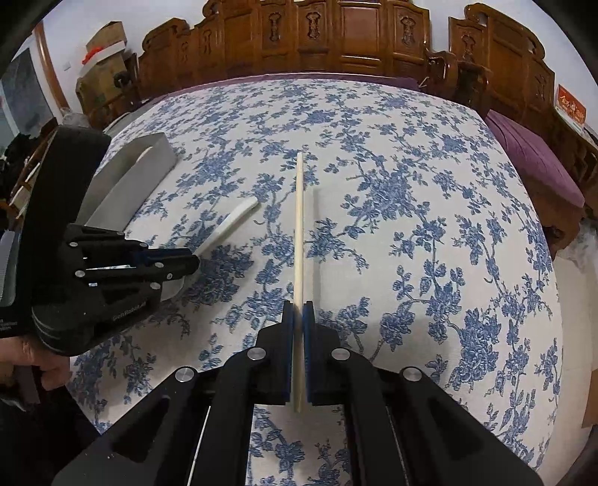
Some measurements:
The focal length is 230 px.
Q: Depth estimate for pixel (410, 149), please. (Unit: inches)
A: 10.7
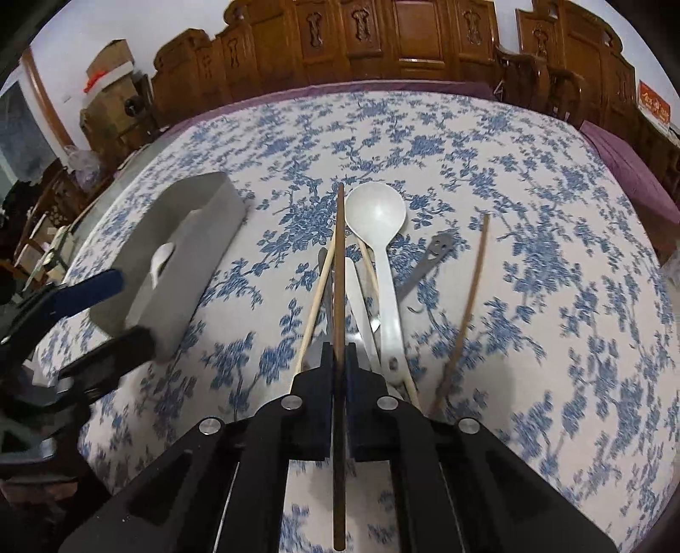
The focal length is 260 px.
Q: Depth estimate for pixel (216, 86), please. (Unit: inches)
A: 41.6
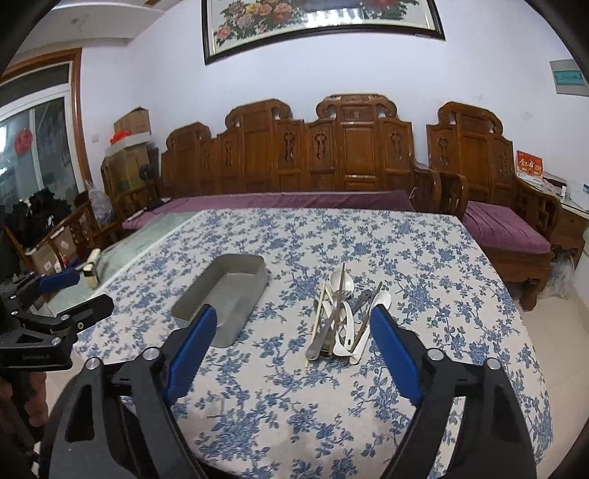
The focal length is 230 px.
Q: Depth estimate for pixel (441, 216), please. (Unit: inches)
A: 27.0
